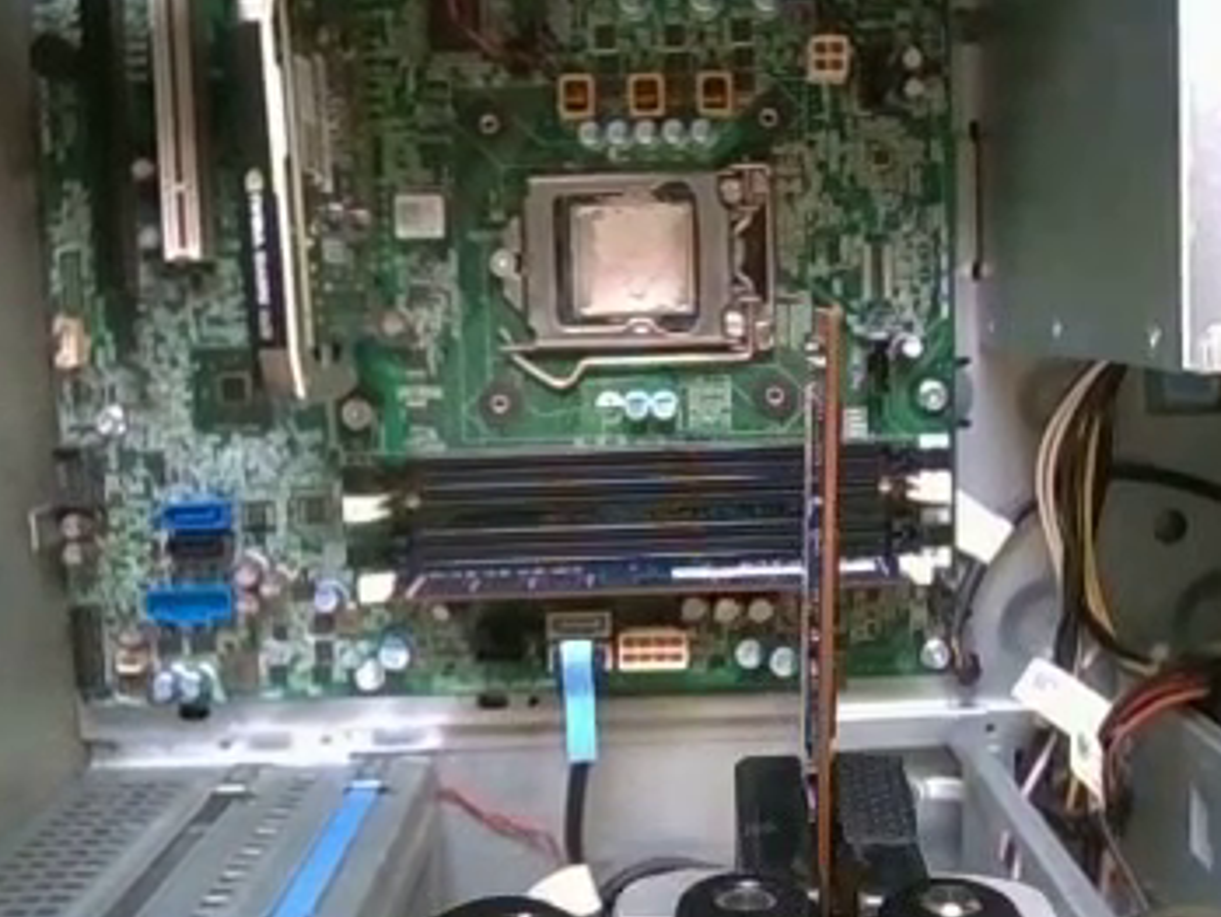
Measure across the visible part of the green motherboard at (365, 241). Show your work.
Real size: about 24.3 cm
Edge pixels: (50, 250), (948, 226)
Size in the image = sqrt((948 - 50)^2 + (250 - 226)^2) = 898 px
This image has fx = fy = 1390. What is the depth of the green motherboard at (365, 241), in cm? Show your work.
Distance = focal length * real size / size in the image = 1390 * 24.3 / 898 = 37.6 cm
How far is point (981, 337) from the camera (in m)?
0.386
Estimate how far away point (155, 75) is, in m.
0.353
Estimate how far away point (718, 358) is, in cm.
37.7
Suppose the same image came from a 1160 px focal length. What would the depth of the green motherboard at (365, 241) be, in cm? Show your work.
Distance = focal length * real size / size in the image = 1160 * 24.3 / 898 = 31.4 cm
